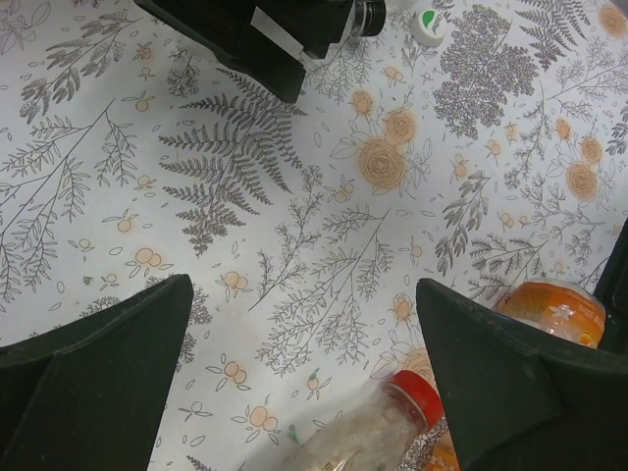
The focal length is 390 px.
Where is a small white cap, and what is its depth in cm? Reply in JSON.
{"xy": [428, 24], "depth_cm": 34.4}
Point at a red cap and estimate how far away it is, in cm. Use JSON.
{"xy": [406, 380], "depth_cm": 25.9}
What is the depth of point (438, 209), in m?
0.327
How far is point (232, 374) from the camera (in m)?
0.258
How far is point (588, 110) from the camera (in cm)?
40.1
